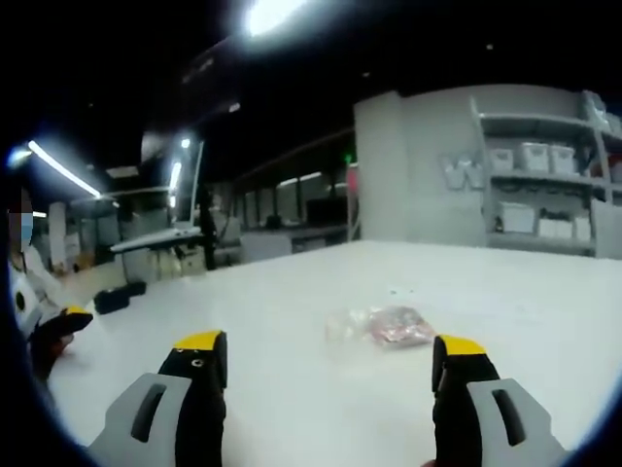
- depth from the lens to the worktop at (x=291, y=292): 0.40 m
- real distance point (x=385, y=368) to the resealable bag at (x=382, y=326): 0.06 m
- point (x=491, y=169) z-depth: 1.60 m
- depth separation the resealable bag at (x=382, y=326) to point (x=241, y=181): 4.19 m
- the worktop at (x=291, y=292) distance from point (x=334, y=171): 3.41 m
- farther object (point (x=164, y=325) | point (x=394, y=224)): point (x=394, y=224)
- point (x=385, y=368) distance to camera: 0.17 m
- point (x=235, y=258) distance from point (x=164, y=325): 3.02 m
